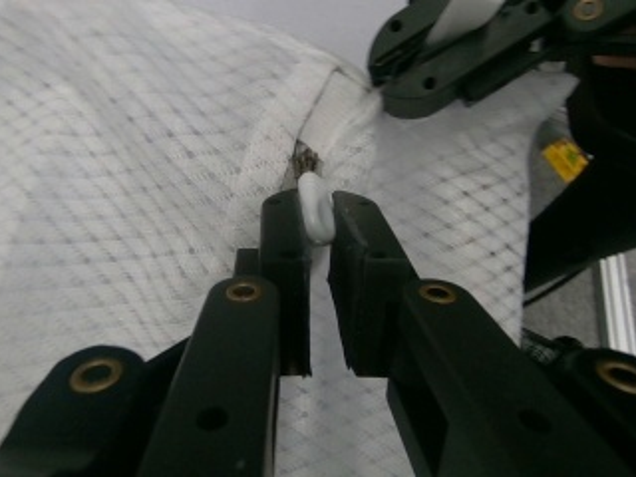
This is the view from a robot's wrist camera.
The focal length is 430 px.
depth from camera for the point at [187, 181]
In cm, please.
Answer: I'd estimate 13.4 centimeters.
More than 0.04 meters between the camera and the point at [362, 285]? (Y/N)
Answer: Y
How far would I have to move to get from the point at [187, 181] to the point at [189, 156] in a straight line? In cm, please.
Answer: Estimated: 0.8 centimeters.
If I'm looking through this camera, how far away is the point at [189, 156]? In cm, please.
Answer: It's 13.2 centimeters away.
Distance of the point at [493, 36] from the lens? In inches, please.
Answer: Depth: 4.1 inches.
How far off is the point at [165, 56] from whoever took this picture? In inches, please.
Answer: 5.2 inches.
